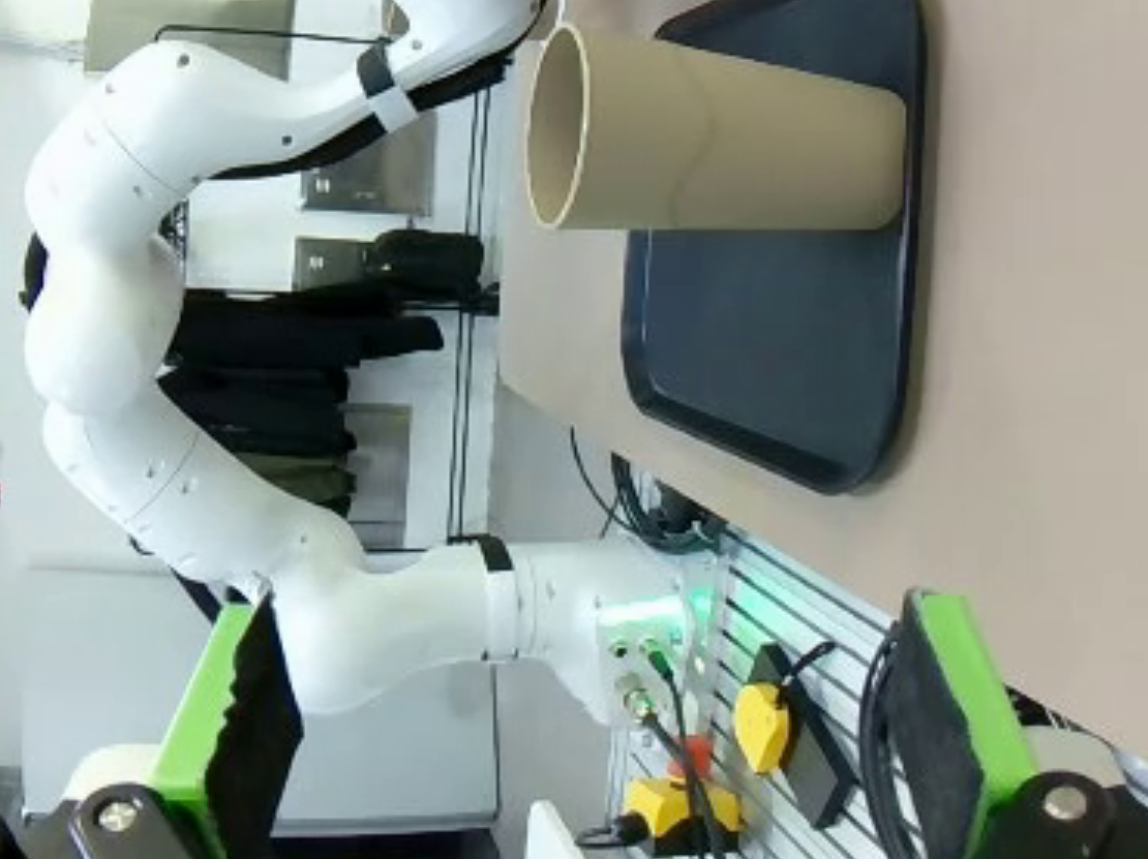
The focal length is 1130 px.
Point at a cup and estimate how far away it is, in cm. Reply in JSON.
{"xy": [656, 134], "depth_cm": 43.2}
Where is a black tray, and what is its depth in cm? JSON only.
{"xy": [764, 336], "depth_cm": 61.4}
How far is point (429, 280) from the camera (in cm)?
413.4
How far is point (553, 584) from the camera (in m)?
0.98
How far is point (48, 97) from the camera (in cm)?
395.2
